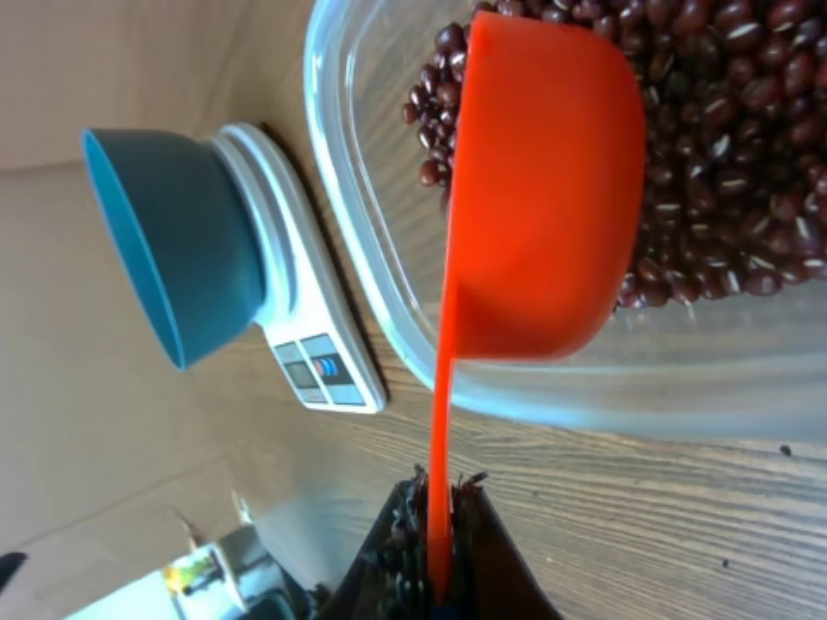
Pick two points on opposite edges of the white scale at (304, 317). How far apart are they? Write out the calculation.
True span ≈ 21.3 cm
Opposite edges: (228, 126), (341, 410)
Apparent span = √((341 - 228)² + (410 - 126)²) = 306 px
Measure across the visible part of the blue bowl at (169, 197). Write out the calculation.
True span ≈ 14.0 cm
Opposite edges: (139, 130), (229, 340)
Apparent span = √((229 - 139)² + (340 - 130)²) = 228 px
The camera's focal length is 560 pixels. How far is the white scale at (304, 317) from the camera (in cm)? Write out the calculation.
Depth = focal length · true span / apparent span = 560 · 21.3 / 306 = 39.0 cm
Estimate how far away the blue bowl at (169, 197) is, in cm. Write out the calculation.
Depth = focal length · true span / apparent span = 560 · 14.0 / 228 = 34.4 cm
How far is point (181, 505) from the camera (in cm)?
108.3
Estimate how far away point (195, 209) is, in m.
0.324
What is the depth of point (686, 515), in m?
0.200
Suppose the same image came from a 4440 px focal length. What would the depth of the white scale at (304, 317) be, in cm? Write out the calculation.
Depth = focal length · true span / apparent span = 4440 · 21.3 / 306 = 309.1 cm
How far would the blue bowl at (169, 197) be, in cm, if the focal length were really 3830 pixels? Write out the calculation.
Depth = focal length · true span / apparent span = 3830 · 14.0 / 228 = 235.2 cm
